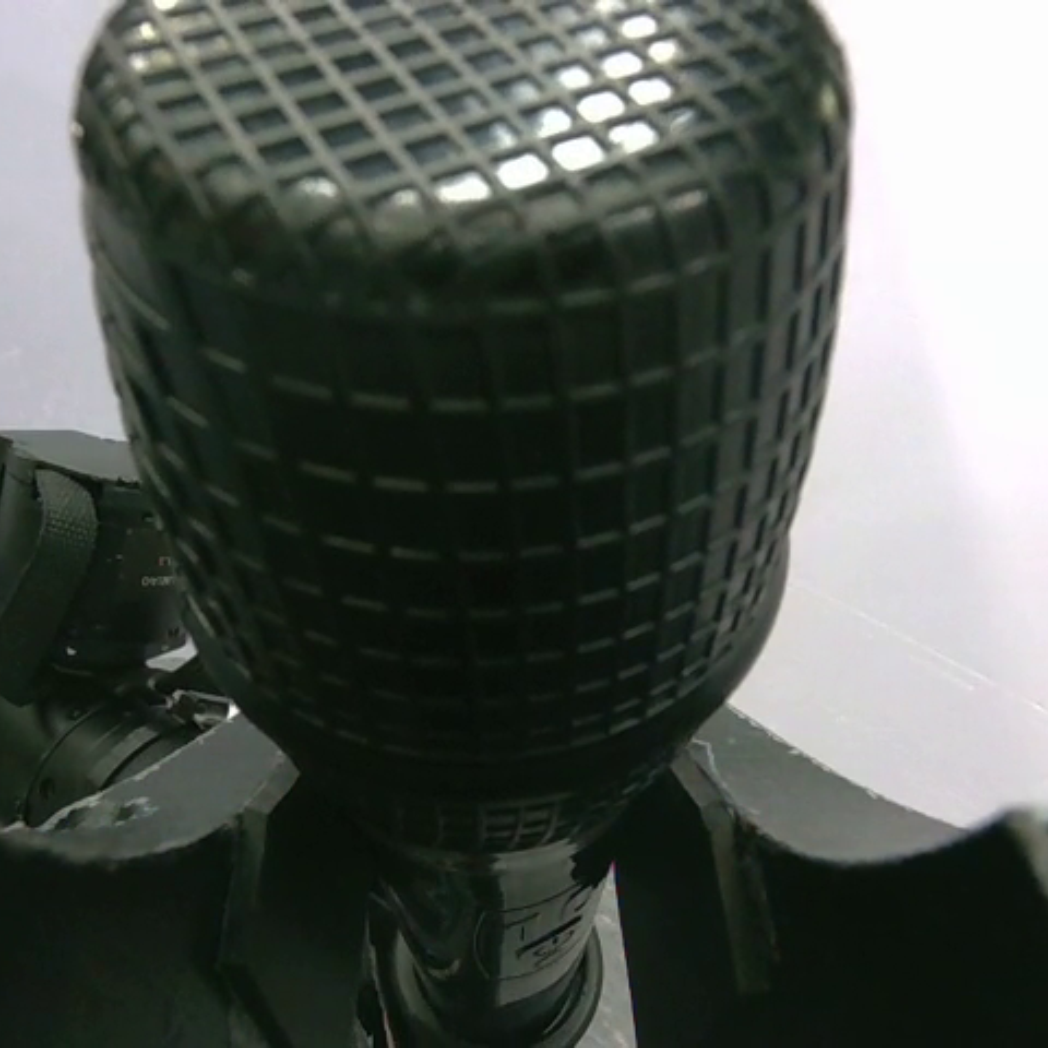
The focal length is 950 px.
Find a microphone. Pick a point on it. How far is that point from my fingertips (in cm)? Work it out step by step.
Where the fingertips would meet: at (491, 633), depth ≈ 15.0 cm
Microphone: at (463, 219), depth ≈ 4.9 cm
Ahead = object depth - fingertip depth = 4.9 - 15.0 = -10.1 cm
Right of the fingertips ≈ 0.0 cm
Down from the fingertips ≈ -3.3 cm
Distance = √(ahead² + right² + down²) = √((-10.1)² + 0.0² + (-3.3)²) = 10.6 cm
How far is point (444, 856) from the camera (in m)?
0.086
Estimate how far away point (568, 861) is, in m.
0.095
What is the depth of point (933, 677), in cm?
71.2
